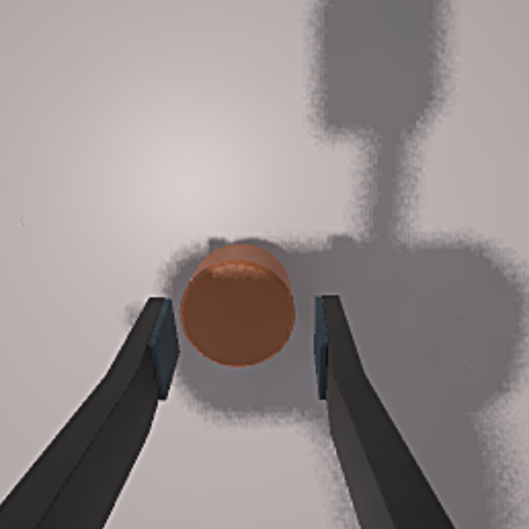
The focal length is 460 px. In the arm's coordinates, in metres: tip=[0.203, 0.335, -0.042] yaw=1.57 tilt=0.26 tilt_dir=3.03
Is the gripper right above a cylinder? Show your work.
Cylinder: pixel (238, 306)
Where the gripper would land: (248, 292)
Gap right in the picture ≈ -0.003 m
Gap up in the picture ≈ -0.005 m
Picture right, in the arm's axes = (cos(yaw), sin(yaw)) = (cos(1.57), sin(1.57)) = (0.001, 1.000)
Picture up, in the arm's axes = (-sin(yaw), cos(yaw)) = (-1.000, 0.001)
Move = gap right × picture right + gap up × picture up = -0.003 × (0.001, 1.000) + (-0.005) × (-1.000, 0.001) = (0.005, -0.003) m
Target = tip + move = (0.203, 0.335) + (0.005, -0.003) = (0.208, 0.332) m
Length of the move = √(0.005² + (-0.003)²) = 0.006 m
Lined up (within 0.02 m)? 0.006 < 0.02, so yes
